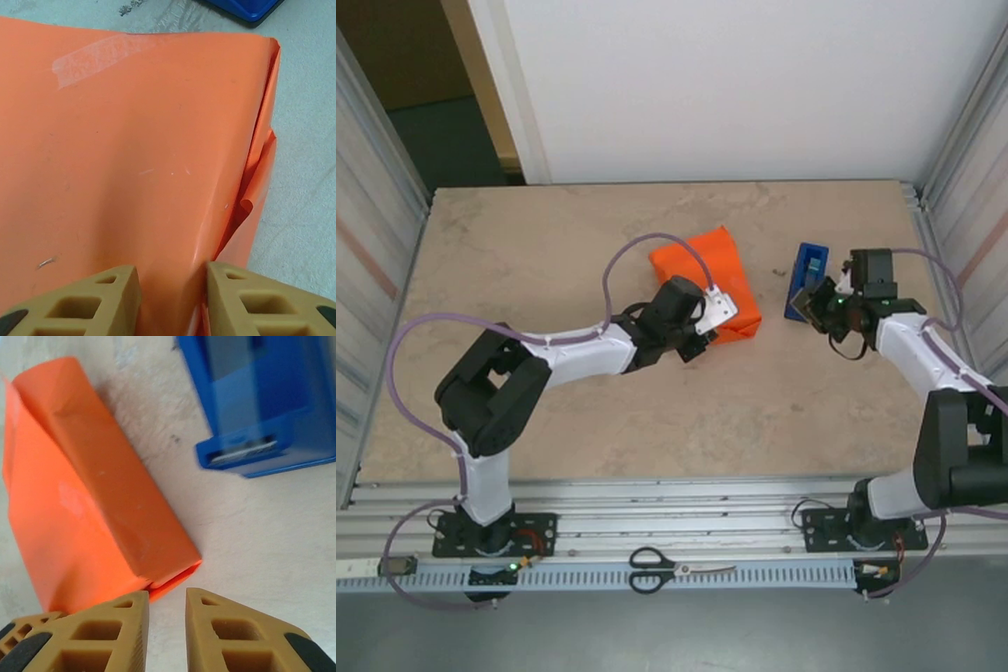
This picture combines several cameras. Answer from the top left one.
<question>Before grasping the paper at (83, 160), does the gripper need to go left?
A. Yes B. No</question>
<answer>A. Yes</answer>
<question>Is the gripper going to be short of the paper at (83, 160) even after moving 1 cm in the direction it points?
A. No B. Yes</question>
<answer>B. Yes</answer>
